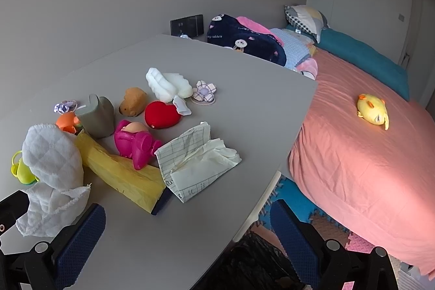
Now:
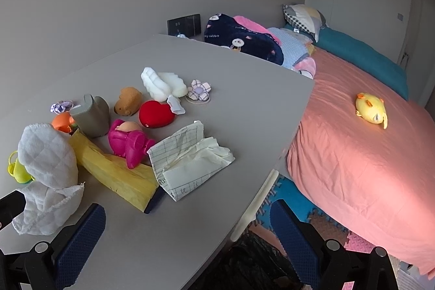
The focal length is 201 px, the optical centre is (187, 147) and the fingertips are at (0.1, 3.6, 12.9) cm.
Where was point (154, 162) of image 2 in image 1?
[162, 163]
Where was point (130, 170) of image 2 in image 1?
[137, 171]
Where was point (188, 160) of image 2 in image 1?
[195, 162]
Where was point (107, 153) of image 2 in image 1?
[113, 154]
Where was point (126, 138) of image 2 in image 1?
[132, 139]
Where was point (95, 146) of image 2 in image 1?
[100, 147]
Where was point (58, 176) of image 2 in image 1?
[64, 177]
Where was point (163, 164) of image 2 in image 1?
[171, 165]
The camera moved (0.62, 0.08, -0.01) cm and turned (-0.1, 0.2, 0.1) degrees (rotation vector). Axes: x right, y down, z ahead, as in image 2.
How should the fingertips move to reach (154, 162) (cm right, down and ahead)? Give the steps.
Match in image 1: (162, 163)
Lens distortion: small
With the camera's turn undone = (162, 163) rotated by (0.1, -0.2, -0.1) degrees = (161, 163)
Parallax in x = 161 − 154 = 7 px, too small to triangulate
Depth by eye ≈ 18.7 cm
Right of the camera = (x − centre x) × depth / focal length = (154 − 187) × 18.7 / 201 = -3.1 cm
Down from the camera = (y − centre y) × depth / focal length = (162 − 147) × 18.7 / 201 = 1.4 cm
From the fingertips = (right, down, depth) − fingertips = (-3.1, 1.4, 18.7) − (0.1, 3.6, 12.9) = (-3.2, -2.2, 5.8) cm
Between the fingers? no
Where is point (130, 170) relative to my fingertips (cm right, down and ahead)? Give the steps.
Match in image 1: (137, 171)
Lens distortion: small
With the camera's turn undone = (137, 171) rotated by (0.1, -0.2, -0.1) degrees = (136, 171)
Parallax in x = 136 − 130 = 6 px, too small to triangulate
Depth by eye ≈ 19.9 cm
Right of the camera ≈ -5.8 cm
Down from the camera ≈ 2.4 cm
From the fingertips = (right, down, depth) − fingertips = (-5.8, 2.4, 19.9) − (0.1, 3.6, 12.9) = (-5.9, -1.2, 7.0) cm
Between the fingers? no
